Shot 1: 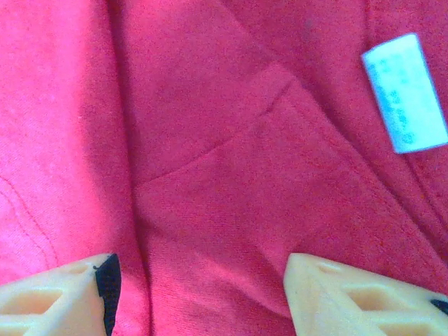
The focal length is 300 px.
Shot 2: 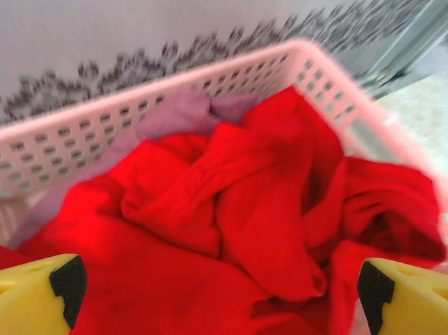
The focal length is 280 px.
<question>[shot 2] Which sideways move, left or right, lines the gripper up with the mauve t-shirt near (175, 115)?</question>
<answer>left</answer>
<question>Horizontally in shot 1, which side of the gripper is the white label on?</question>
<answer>right</answer>
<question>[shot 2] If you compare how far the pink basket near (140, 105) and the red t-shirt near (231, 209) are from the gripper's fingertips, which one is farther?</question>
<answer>pink basket</answer>
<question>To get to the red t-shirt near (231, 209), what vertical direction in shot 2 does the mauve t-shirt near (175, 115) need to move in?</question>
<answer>down</answer>
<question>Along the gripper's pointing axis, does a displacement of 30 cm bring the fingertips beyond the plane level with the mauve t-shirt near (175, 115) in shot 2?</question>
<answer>yes</answer>
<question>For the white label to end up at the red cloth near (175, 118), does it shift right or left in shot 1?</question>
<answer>left</answer>
